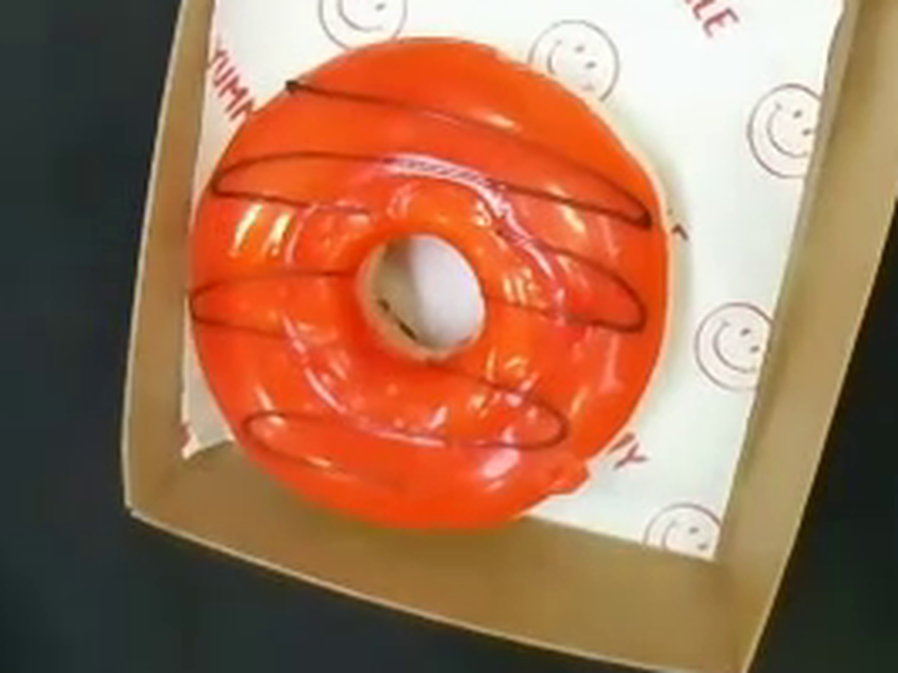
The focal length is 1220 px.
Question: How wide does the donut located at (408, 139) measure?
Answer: 3.6 inches

